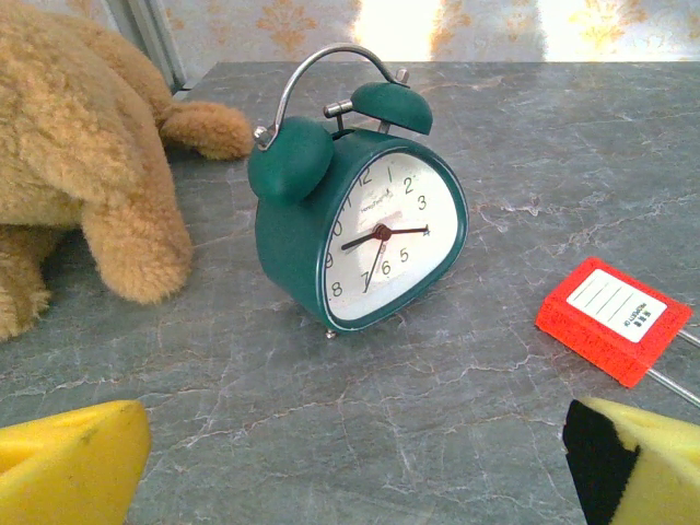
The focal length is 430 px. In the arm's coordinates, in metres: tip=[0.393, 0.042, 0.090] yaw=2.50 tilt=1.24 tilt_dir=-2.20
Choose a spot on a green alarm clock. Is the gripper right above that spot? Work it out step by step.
Green alarm clock: pixel (363, 218)
Spot straight below the gripper: (361, 523)
Error right in the picture ≈ 0.005 m
Error up in the picture ≈ 0.096 m
Picture right, in the arm's axes = (cos(yaw), sin(yaw)) = (cos(2.50), sin(2.50)) = (-0.801, 0.598)
Picture up, in the arm's axes = (-sin(yaw), cos(yaw)) = (-0.598, -0.801)
Move = error right × picture right + error up × picture up = 0.005 × (-0.801, 0.598) + 0.096 × (-0.598, -0.801) = (-0.061, -0.074) m
New position = tip + move = (0.393, 0.042) + (-0.061, -0.074) = (0.332, -0.032) m
Distance to move = √((-0.061)² + (-0.074)²) = 0.096 m
Lined up (within 0.02 m)? 0.096 ≥ 0.02, so no
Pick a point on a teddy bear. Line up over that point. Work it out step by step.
Teddy bear: pixel (91, 117)
Spot straight below the gripper: (361, 523)
Error right in the picture ≈ -0.104 m
Error up in the picture ≈ 0.123 m
Picture right, in the arm's axes = (cos(yaw), sin(yaw)) = (cos(2.50), sin(2.50)) = (-0.801, 0.598)
Picture up, in the arm's axes = (-sin(yaw), cos(yaw)) = (-0.598, -0.801)
Move = error right × picture right + error up × picture up = -0.104 × (-0.801, 0.598) + 0.123 × (-0.598, -0.801) = (0.010, -0.161) m
New position = tip + move = (0.393, 0.042) + (0.010, -0.161) = (0.403, -0.119) m
Distance to move = √(0.010² + (-0.161)²) = 0.161 m
Lined up already (within 0.02 m)? 0.161 ≥ 0.02, so no
